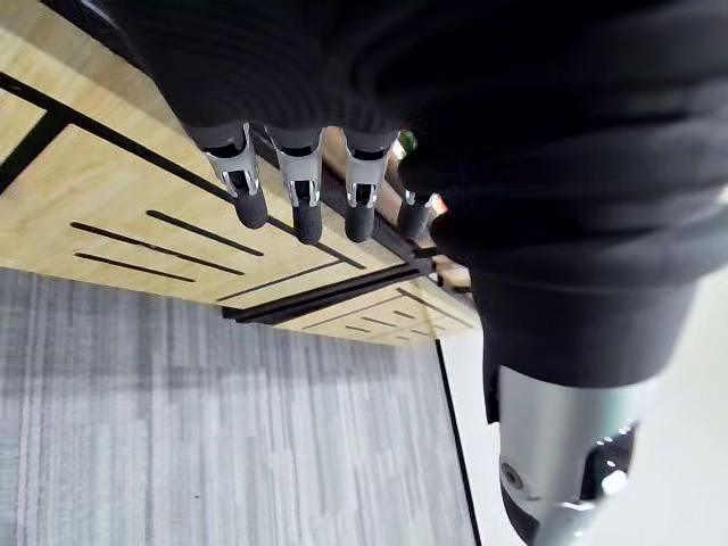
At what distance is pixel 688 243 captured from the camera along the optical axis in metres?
0.07

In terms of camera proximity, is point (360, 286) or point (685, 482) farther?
point (685, 482)

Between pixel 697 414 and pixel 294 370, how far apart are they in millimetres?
1927

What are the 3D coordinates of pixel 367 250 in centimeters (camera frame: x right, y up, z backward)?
(-1.0, 6.9, -71.0)

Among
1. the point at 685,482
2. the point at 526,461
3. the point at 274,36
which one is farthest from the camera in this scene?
the point at 685,482

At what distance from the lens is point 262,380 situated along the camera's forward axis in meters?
0.95

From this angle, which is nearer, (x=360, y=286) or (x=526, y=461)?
(x=526, y=461)

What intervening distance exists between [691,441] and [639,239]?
2.31 metres

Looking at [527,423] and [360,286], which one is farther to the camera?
[360,286]

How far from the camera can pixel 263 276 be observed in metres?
0.79

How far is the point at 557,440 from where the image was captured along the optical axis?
0.10 metres

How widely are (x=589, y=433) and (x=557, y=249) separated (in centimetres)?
5.9

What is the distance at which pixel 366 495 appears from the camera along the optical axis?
115.2 cm

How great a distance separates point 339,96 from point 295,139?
50 mm

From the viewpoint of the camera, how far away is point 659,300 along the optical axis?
0.07 meters

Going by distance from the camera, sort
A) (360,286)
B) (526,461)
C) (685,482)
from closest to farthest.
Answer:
(526,461) → (360,286) → (685,482)

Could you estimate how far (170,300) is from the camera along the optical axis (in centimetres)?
84.0

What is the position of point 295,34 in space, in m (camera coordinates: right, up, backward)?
(-0.013, 0.041, -0.057)

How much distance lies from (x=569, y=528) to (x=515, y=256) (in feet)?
0.37

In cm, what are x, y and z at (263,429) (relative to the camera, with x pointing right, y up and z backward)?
(-29.6, -39.1, -93.2)

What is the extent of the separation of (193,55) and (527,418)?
0.12 meters

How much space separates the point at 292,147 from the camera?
0.412 feet

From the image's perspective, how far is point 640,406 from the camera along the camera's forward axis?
85 millimetres
